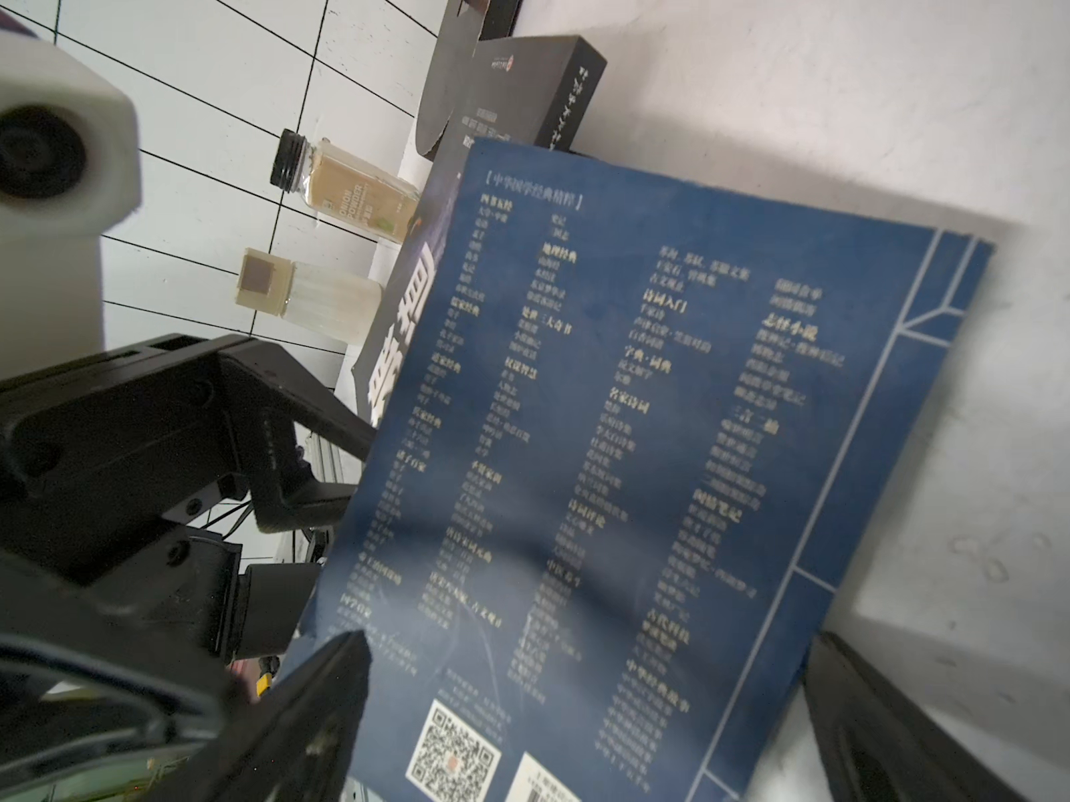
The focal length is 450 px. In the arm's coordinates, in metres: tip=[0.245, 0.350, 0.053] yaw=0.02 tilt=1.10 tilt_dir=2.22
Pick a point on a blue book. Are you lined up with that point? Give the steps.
Blue book: pixel (677, 355)
Going straight down, the gripper lands at: (640, 649)
Gap right in the image ≈ 0.019 m
Gap up in the image ≈ 0.062 m
Image right, in the arm's axes = (cos(yaw), sin(yaw)) = (cos(0.02), sin(0.02)) = (1.000, 0.020)
Image up, in the arm's axes = (-sin(yaw), cos(yaw)) = (-0.020, 1.000)
Move = gap right × image right + gap up × image up = 0.019 × (1.000, 0.020) + 0.062 × (-0.020, 1.000) = (0.018, 0.062) m
Target = tip + move = (0.245, 0.350) + (0.018, 0.062) = (0.263, 0.412) m
Distance to move = √(0.018² + 0.062²) = 0.065 m
Lined up (within 0.02 m)? 0.065 ≥ 0.02, so no
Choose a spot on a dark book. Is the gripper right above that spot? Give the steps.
Dark book: pixel (534, 76)
Going straight down, the gripper lands at: (640, 649)
Gap right in the image ≈ -0.026 m
Gap up in the image ≈ 0.180 m
Image right, in the arm's axes = (cos(yaw), sin(yaw)) = (cos(0.02), sin(0.02)) = (1.000, 0.020)
Image up, in the arm's axes = (-sin(yaw), cos(yaw)) = (-0.020, 1.000)
Move = gap right × image right + gap up × image up = -0.026 × (1.000, 0.020) + 0.180 × (-0.020, 1.000) = (-0.030, 0.179) m
Target = tip + move = (0.245, 0.350) + (-0.030, 0.179) = (0.215, 0.529) m
Distance to move = √((-0.030)² + 0.179²) = 0.181 m
Lined up (within 0.02 m)? 0.181 ≥ 0.02, so no
